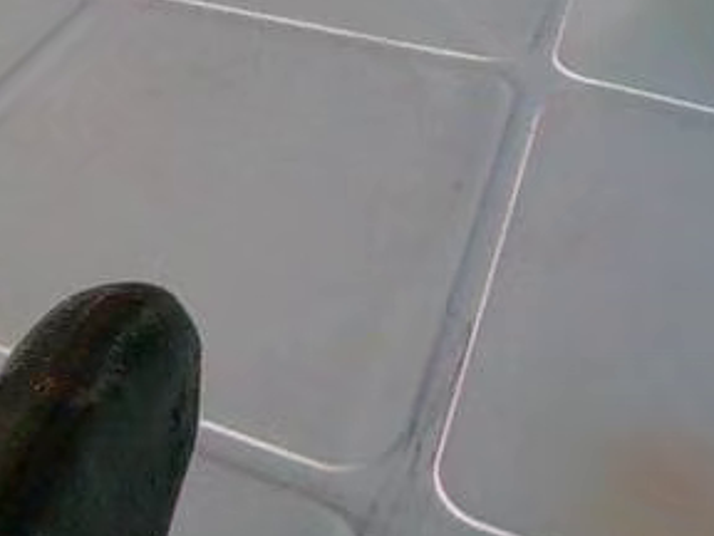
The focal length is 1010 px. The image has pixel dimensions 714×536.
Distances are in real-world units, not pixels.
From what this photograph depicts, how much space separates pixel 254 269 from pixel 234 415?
1.20 inches

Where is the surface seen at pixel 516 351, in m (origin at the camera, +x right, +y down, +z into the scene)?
(0.024, 0.012, 0.147)

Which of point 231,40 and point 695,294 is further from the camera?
point 231,40

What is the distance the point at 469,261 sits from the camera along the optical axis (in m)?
0.16

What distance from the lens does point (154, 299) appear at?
0.10 metres

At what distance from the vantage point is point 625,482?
128mm

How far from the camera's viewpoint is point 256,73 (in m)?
0.21

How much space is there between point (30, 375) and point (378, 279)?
0.280 ft

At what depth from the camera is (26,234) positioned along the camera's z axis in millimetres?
174

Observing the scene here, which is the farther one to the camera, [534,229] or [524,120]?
[524,120]

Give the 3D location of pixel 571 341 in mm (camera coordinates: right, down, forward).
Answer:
(32, 11, 148)

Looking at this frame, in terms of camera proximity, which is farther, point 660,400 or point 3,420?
point 660,400

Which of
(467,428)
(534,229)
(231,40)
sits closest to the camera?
(467,428)

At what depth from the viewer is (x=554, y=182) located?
177mm

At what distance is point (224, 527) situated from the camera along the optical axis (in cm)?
12.7

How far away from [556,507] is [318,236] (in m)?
0.06

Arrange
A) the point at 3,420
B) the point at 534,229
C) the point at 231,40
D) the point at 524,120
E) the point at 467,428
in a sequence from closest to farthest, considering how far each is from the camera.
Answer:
the point at 3,420, the point at 467,428, the point at 534,229, the point at 524,120, the point at 231,40

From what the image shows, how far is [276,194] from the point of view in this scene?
17.8cm

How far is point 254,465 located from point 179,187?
64 millimetres

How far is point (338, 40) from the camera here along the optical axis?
0.22m

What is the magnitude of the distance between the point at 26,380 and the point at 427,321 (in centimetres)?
8.1

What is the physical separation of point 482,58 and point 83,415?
5.95 inches

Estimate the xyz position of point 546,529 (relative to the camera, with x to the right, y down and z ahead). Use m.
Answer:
(0.024, 0.033, 0.124)
